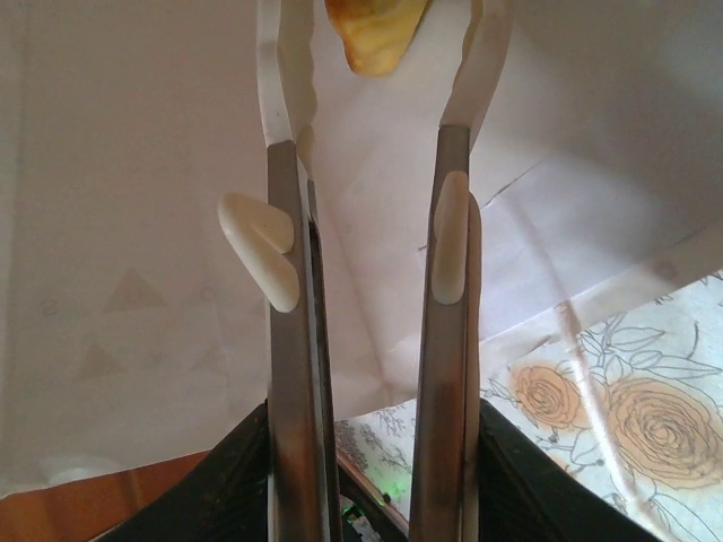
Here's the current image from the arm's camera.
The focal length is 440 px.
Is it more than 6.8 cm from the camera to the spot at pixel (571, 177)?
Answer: Yes
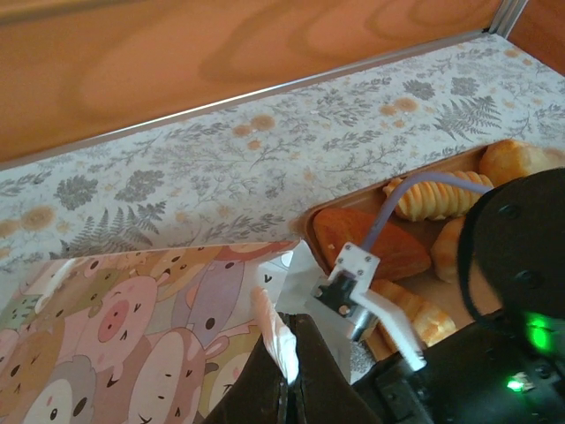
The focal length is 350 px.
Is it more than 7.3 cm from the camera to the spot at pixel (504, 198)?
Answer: Yes
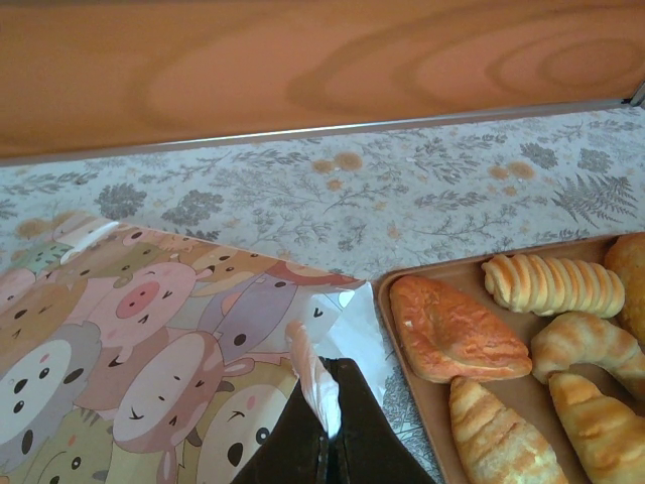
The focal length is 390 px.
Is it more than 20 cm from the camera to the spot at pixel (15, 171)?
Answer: Yes
